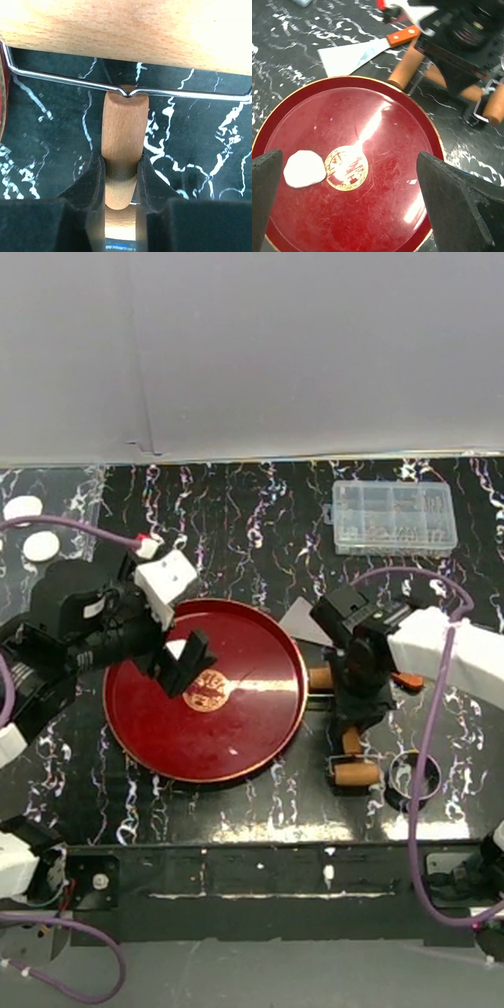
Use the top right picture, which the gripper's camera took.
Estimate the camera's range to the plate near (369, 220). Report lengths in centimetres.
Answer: 33.9
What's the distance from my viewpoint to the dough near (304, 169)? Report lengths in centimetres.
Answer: 34.4
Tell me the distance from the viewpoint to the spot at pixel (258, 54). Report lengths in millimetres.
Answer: 412
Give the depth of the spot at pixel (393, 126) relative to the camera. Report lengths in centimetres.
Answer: 38.1
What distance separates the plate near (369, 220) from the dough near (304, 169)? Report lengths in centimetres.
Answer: 12.7
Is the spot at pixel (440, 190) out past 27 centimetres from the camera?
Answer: no
